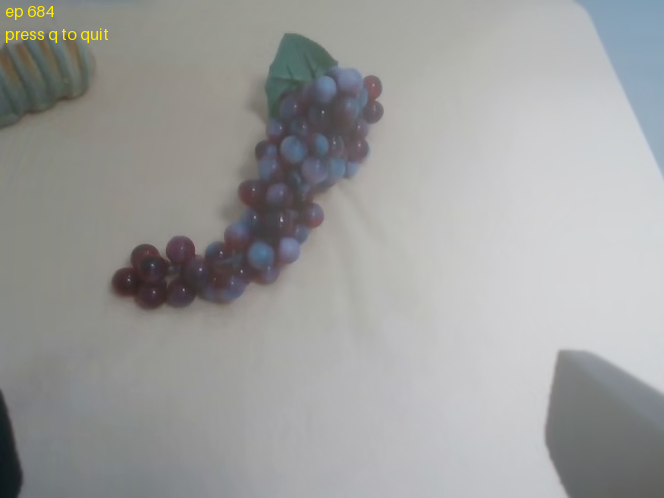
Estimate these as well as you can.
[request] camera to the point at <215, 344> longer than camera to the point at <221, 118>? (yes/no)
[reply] No
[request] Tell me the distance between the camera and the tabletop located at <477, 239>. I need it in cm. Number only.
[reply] 45.3
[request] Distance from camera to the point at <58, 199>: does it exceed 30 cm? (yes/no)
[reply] Yes
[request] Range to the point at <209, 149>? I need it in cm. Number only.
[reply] 49.6
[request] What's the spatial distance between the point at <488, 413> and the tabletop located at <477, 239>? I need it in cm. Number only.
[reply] 12.9
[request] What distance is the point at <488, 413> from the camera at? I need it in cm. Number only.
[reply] 38.1
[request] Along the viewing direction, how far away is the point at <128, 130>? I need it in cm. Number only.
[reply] 50.7
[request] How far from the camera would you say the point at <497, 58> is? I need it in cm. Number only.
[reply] 56.2
